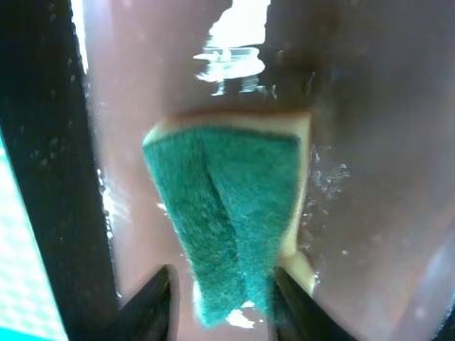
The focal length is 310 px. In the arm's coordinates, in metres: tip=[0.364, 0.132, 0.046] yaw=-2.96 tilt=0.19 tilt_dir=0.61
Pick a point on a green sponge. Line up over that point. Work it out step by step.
Green sponge: pixel (225, 169)
Spot straight below the gripper: (230, 241)
Error right in the image ≈ -0.002 m
Error up in the image ≈ 0.029 m
Image right, in the arm's axes = (cos(yaw), sin(yaw)) = (cos(-2.96), sin(-2.96)) = (-0.984, -0.181)
Image up, in the arm's axes = (-sin(yaw), cos(yaw)) = (0.181, -0.984)
Move = error right · image right + error up · image up = -0.002 · (-0.984, -0.181) + 0.029 · (0.181, -0.984) = (0.007, -0.028) m
New position = tip + move = (0.364, 0.132) + (0.007, -0.028) = (0.371, 0.104) m
Distance to move = √(0.007² + (-0.028)²) = 0.029 m
Lined up to begin with (within 0.02 m)? 0.029 ≥ 0.02, so no
